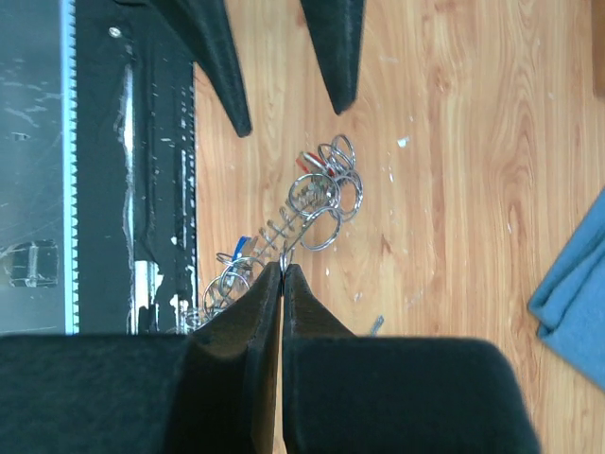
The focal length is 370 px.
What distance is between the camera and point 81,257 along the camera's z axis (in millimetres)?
368

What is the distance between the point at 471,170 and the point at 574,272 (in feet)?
0.538

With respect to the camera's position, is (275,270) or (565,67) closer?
(275,270)

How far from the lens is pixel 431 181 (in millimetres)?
411

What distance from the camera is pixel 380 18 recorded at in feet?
1.333

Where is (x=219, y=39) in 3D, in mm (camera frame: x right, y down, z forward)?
(-24, -57, 112)

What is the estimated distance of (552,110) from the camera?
0.428 meters

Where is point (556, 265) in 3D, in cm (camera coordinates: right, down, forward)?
(29.8, 4.7, 42.3)

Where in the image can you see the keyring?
[312,203]

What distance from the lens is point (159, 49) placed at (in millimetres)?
379

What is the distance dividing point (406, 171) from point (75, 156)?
0.348m

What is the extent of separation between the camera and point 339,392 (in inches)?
1.19

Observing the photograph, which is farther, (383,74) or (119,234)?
(383,74)

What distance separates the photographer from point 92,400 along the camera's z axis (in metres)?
0.030

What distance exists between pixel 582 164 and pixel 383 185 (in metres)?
0.247

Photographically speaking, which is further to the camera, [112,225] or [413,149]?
[413,149]

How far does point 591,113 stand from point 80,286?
60.3cm

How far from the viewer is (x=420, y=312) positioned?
40.8cm
